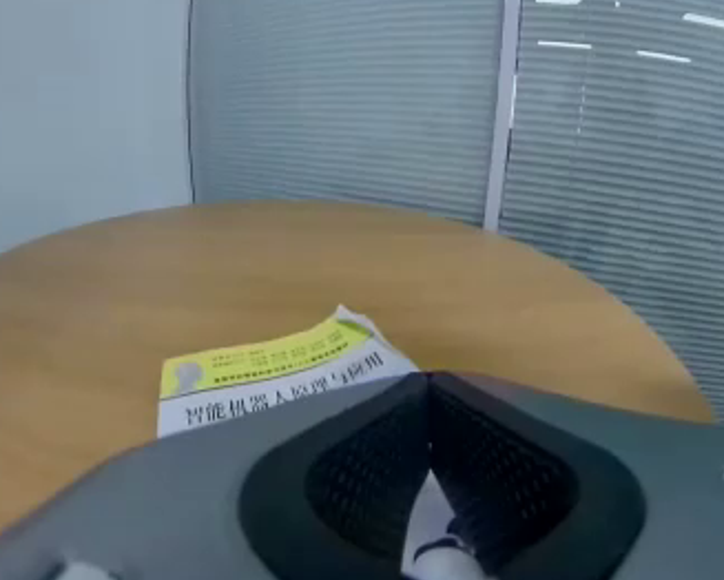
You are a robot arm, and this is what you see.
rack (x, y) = no rack in this image
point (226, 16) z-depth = 853 mm
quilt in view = no
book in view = yes
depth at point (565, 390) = 264 mm
